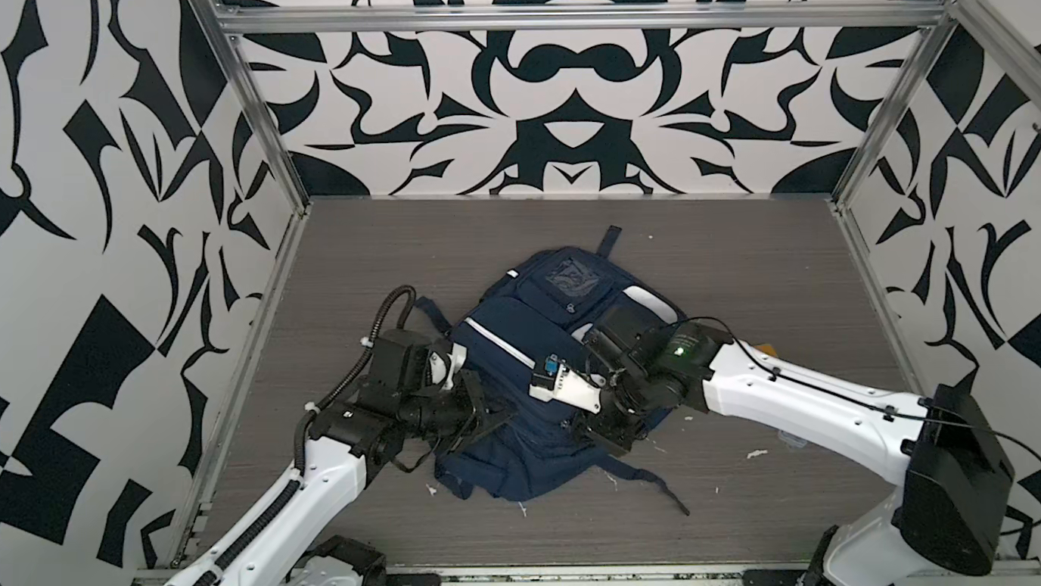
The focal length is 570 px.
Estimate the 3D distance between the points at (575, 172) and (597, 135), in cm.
10.6
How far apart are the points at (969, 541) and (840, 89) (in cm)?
89.1
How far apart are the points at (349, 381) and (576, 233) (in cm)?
61.9
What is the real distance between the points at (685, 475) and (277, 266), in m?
0.898
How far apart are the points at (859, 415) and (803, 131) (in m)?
0.824
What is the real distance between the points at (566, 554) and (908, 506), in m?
0.489
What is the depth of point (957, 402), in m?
0.460
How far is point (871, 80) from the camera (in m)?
1.072
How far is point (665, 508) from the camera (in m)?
0.843
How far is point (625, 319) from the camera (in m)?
0.645
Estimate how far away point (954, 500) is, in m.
0.425
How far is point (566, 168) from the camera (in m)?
1.242
